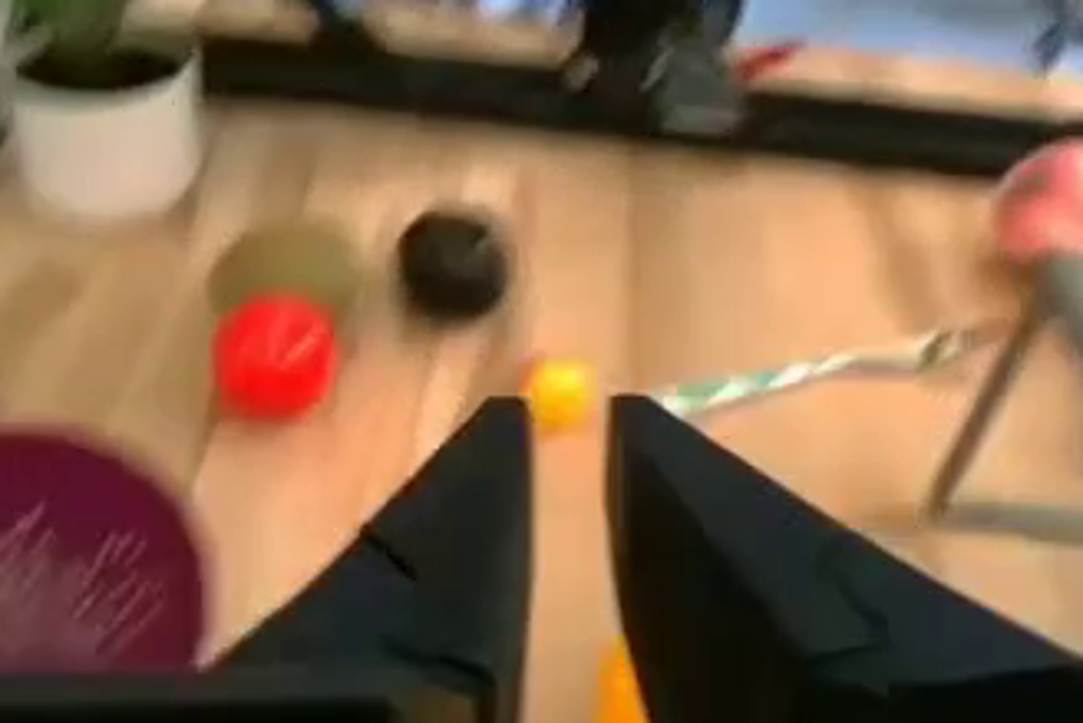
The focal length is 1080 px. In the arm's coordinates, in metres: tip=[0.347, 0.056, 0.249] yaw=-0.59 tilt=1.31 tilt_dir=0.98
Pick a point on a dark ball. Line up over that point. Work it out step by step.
Dark ball: at (450, 249)
Going straight down, the gripper lands: below the image
Error right in the image ≈ -0.023 m
Error up in the image ≈ 0.348 m
Image right, in the arm's axes = (cos(yaw), sin(yaw)) = (cos(-0.59), sin(-0.59)) = (0.831, -0.556)
Image up, in the arm's axes = (-sin(yaw), cos(yaw)) = (0.556, 0.831)
Move = error right × image right + error up × image up = -0.023 × (0.831, -0.556) + 0.348 × (0.556, 0.831) = (0.174, 0.302) m
Target = tip + move = (0.347, 0.056) + (0.174, 0.302) = (0.521, 0.358) m
Length of the move = √(0.174² + 0.302²) = 0.349 m
Lined up already (within 0.02 m)? 0.349 ≥ 0.02, so no
